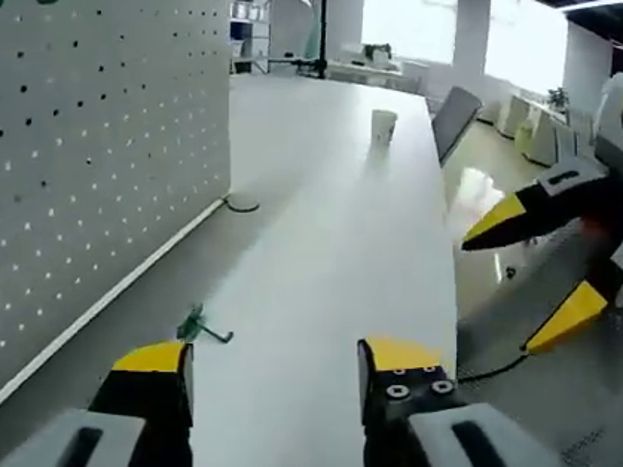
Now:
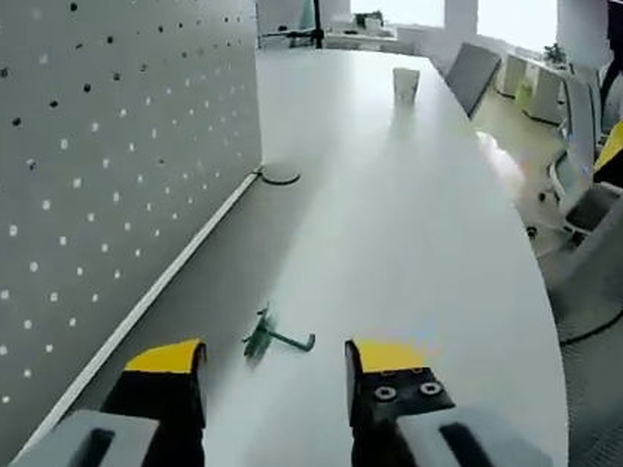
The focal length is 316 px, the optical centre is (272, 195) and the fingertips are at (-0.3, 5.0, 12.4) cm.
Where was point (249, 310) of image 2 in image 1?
[189, 308]
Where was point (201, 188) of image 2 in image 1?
[169, 209]
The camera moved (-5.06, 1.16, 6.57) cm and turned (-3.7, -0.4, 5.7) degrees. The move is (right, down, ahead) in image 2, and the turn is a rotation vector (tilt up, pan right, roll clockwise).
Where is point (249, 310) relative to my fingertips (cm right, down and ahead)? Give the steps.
In image 1: (189, 308)
Lens distortion: too large to triangulate
Depth by eye: about 23.4 cm
Right of the camera: about -1.8 cm
Down from the camera: about 9.0 cm
From the fingertips = (right, down, depth) - fingertips = (-1.8, 9.0, 23.4) - (-0.3, 5.0, 12.4) = (-1.5, 4.0, 11.0) cm
Would closing now pinch that exact spot? no
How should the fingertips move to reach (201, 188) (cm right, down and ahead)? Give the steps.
In image 1: (169, 209)
Lens distortion: too large to triangulate
Depth by eye: about 30.0 cm
Right of the camera: about -6.9 cm
Down from the camera: about -0.7 cm
From the fingertips = (right, down, depth) - fingertips = (-6.9, -0.7, 30.0) - (-0.3, 5.0, 12.4) = (-6.6, -5.7, 17.6) cm
Would closing now pinch that exact spot? no
